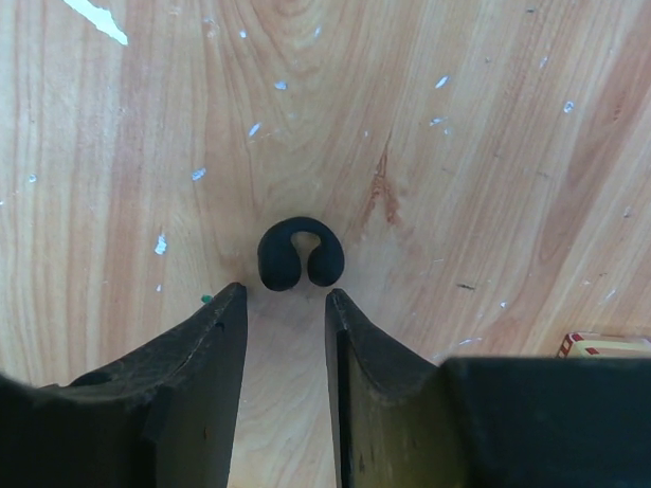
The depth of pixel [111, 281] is 14 cm.
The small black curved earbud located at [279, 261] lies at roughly 14 cm from the camera.
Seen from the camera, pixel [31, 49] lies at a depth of 11 cm.
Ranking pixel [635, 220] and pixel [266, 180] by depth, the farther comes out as pixel [635, 220].
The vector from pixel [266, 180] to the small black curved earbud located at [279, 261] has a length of 3 cm.
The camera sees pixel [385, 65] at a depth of 13 cm.
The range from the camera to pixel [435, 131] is 14 cm.
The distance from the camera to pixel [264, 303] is 15 cm.
